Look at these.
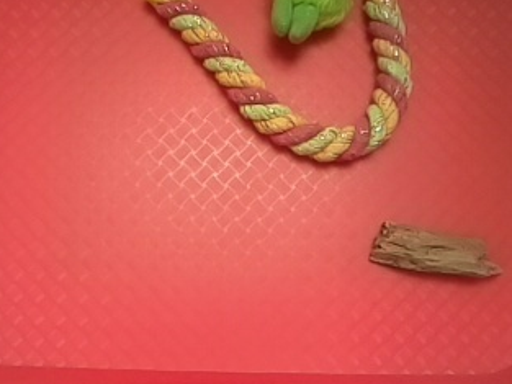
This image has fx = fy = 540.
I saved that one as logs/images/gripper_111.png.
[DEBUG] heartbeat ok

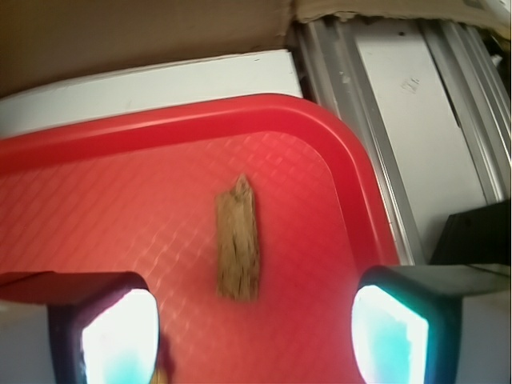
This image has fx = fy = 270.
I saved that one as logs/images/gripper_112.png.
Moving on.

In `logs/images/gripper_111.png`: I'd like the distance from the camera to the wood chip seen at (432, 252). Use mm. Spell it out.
Two hundred eighty-five millimetres
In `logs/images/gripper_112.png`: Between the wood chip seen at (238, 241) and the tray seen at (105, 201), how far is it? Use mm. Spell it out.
Seventy-nine millimetres
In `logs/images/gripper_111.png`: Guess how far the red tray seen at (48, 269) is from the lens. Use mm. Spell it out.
Two hundred seventy-four millimetres
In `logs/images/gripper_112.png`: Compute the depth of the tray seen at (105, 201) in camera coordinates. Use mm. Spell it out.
One hundred forty-seven millimetres
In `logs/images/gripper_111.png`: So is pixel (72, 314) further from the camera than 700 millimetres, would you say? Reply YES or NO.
NO
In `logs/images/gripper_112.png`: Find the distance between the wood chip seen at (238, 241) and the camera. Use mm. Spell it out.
One hundred thirty-four millimetres
